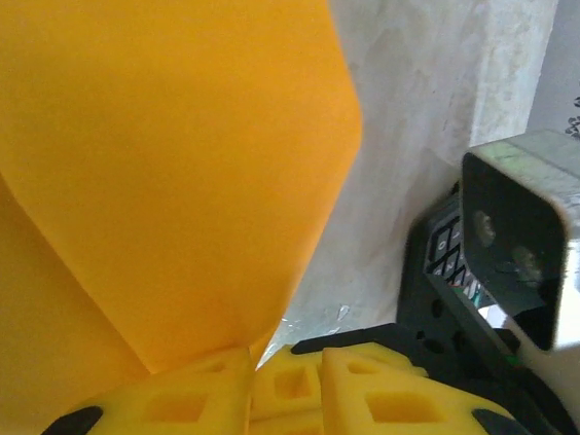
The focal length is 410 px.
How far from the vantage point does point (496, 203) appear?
100 millimetres

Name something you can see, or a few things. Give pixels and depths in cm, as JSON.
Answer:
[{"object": "paper", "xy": [167, 154], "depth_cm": 7.6}]

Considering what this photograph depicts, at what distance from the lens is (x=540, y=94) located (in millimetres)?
518

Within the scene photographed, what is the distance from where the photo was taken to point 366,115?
0.485ft

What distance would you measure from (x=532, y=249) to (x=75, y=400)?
4.00 inches

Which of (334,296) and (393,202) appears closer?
(334,296)

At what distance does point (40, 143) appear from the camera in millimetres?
61

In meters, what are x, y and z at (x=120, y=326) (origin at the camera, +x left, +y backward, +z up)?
(0.034, -0.081, -0.022)

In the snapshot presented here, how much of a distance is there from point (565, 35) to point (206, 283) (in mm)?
578

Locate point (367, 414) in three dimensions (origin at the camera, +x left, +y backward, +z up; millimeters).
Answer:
(-12, -63, -31)

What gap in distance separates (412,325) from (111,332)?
0.370 ft

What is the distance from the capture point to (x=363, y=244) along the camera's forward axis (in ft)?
0.579

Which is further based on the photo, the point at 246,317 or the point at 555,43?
the point at 555,43

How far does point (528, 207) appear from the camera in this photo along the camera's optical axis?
8.7cm

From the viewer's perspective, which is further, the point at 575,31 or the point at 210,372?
the point at 575,31

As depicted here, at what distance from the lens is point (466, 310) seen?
5.47 inches

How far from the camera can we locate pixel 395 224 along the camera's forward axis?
0.202 metres

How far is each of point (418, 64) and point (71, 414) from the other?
17.2cm
